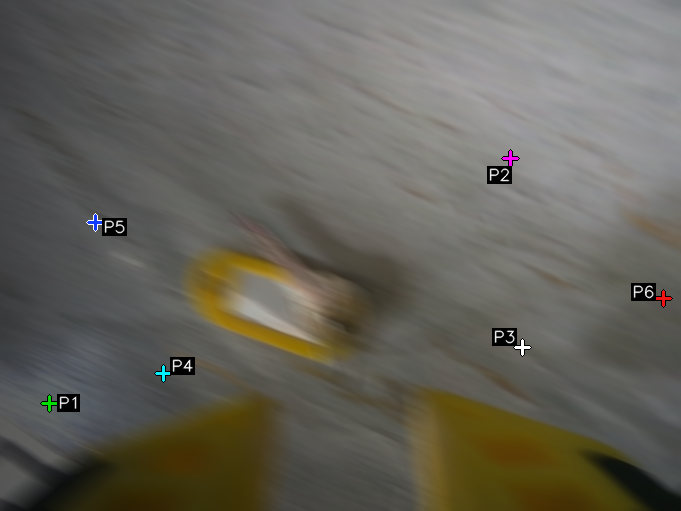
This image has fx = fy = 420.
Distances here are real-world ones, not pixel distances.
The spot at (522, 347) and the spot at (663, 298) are 3 cm apart.
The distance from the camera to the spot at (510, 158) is 9 cm.
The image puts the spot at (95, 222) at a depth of 13 cm.
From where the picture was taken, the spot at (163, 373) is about 13 cm away.
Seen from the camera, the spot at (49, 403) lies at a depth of 15 cm.
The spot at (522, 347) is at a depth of 10 cm.
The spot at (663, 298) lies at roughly 9 cm from the camera.
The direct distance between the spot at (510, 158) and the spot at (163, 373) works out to 12 cm.
